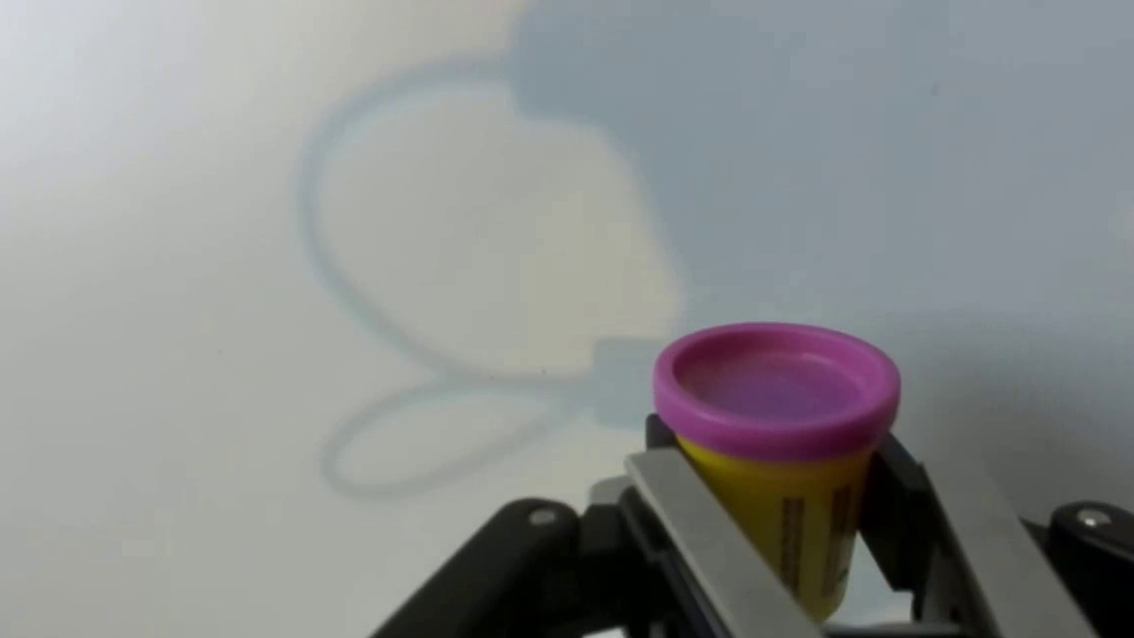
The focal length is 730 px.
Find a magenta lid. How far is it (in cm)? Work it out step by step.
Position in the image: (778, 394)
Edge pixels: (654, 392), (898, 392)
Apparent size = 898 − 654 = 244 px
True size ≈ 4.5 cm
Depth = focal length × true size ÷ apparent size = 730 × 4.5 ÷ 244 = 13.5 cm
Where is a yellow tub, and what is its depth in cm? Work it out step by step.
Position in the image: (795, 493)
Edge pixels: (672, 431), (865, 487)
Apparent size = √((865 − 672)² + (487 − 431)²) = 201 px
True size ≈ 3.8 cm
Depth = focal length × true size ÷ apparent size = 730 × 3.8 ÷ 201 = 13.8 cm
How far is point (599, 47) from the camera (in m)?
0.19
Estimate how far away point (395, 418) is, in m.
0.25
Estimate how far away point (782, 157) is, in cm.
19.2
